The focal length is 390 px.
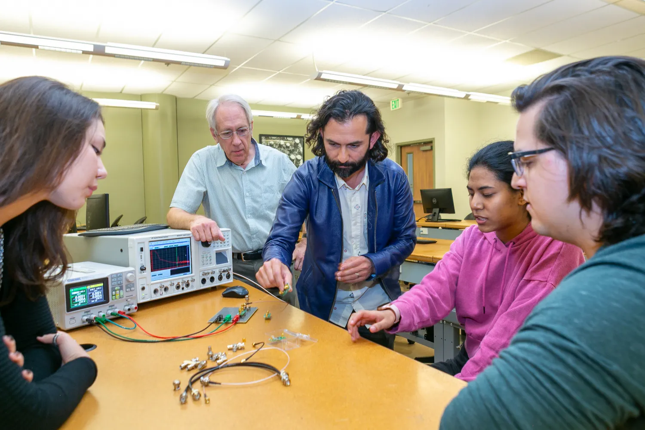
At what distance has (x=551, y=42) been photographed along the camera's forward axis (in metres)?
5.00

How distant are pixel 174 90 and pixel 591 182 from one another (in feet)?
24.7

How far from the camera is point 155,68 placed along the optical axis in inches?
225

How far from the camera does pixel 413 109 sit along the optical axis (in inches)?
332

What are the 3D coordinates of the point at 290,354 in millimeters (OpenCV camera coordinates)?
(-94, 412, 1168)

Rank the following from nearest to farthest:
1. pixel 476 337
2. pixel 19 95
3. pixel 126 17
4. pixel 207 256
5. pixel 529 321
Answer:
pixel 529 321 → pixel 19 95 → pixel 476 337 → pixel 207 256 → pixel 126 17

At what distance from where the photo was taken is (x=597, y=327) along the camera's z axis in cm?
47

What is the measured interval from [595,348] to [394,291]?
4.56 feet

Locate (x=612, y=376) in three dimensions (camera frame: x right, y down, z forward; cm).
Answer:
(34, 19, 46)

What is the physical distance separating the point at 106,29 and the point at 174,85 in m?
2.47

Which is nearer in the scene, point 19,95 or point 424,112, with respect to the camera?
point 19,95

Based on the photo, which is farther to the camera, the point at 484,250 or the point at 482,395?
the point at 484,250

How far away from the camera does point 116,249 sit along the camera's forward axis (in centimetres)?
167

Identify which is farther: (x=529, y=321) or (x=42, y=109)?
(x=42, y=109)

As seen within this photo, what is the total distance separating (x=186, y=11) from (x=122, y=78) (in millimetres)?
2899

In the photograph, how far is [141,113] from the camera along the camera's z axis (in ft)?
24.6

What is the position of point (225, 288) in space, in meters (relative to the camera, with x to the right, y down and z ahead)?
(-0.47, 0.36, 1.91)

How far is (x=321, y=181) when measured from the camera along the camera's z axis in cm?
183

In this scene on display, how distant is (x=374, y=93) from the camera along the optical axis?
7.63 metres

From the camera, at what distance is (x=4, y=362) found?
2.44 ft

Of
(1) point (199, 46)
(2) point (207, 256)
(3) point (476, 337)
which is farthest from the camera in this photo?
(1) point (199, 46)

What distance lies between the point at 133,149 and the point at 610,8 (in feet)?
24.5

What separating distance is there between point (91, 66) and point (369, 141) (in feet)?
17.7
